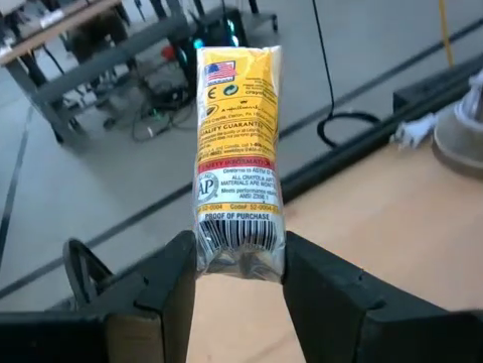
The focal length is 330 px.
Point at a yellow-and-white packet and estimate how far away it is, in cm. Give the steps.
Position in the image: (237, 151)
Opposite edges: (195, 164), (276, 164)
Size in pixels = 276 - 195 = 81 px
Real size ≈ 2.6 cm
Depth = focal length × real size / size in pixels = 330 × 2.6 / 81 = 10.6 cm
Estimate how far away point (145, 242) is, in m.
1.513
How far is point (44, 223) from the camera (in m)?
1.954
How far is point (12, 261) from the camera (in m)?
1.800
